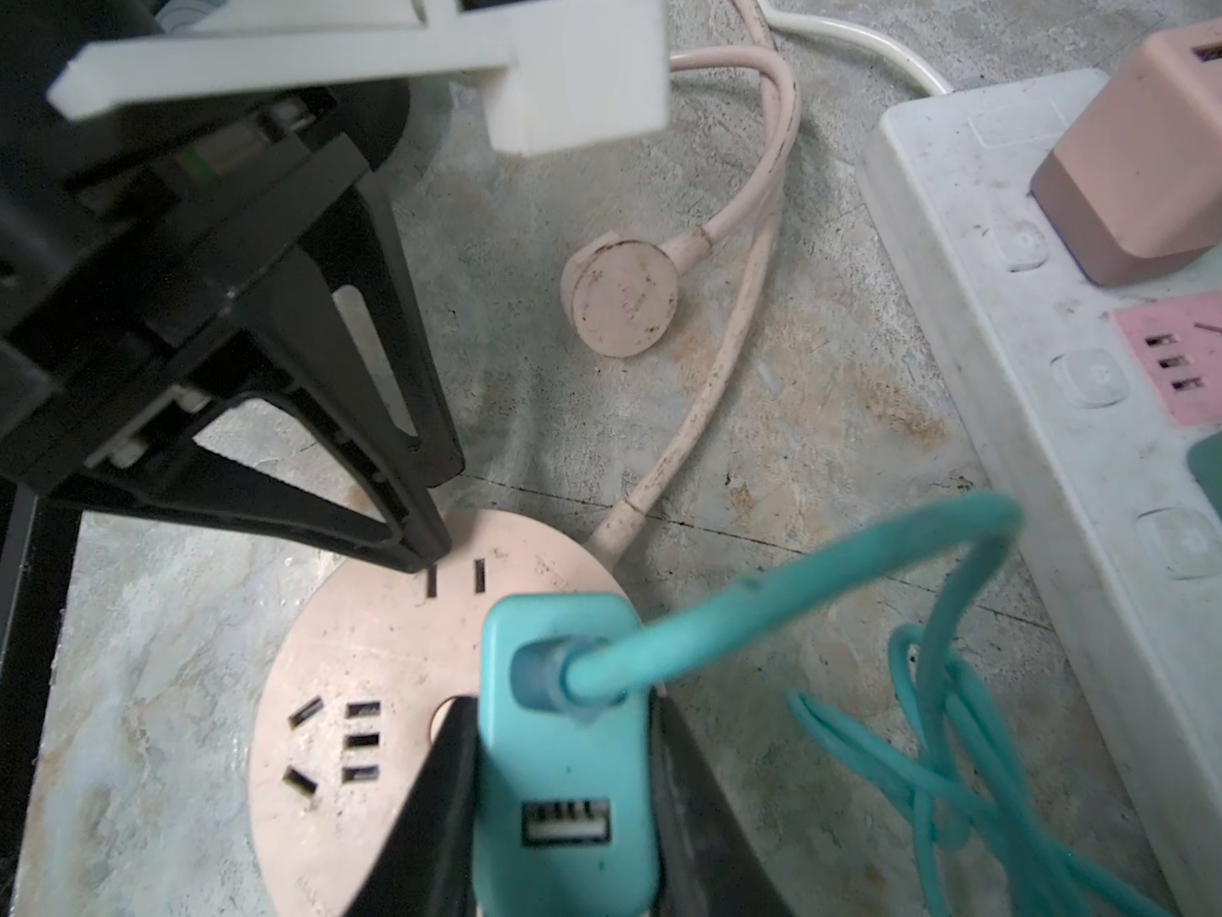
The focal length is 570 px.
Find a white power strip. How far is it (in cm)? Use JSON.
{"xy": [1215, 701], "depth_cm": 12.5}
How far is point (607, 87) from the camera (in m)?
0.086
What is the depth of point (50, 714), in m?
0.169
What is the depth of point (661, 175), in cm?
22.8
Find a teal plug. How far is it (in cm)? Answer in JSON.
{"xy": [565, 834], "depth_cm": 7.3}
